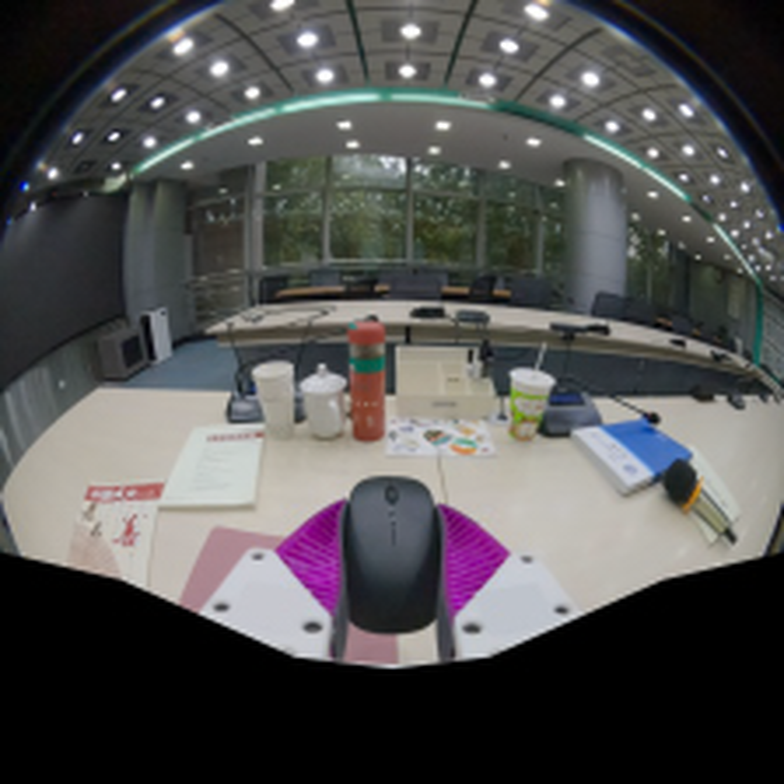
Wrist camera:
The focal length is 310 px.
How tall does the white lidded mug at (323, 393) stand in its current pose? It's 11.3 centimetres tall.
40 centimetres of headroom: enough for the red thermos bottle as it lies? Yes
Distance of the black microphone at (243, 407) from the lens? It's about 64.2 centimetres away.
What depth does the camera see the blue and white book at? That's 45.9 centimetres.
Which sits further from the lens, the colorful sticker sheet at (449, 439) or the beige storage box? I think the beige storage box.
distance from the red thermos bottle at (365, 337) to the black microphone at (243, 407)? Looks like 34.5 centimetres.
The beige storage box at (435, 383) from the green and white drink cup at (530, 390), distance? 23.1 centimetres
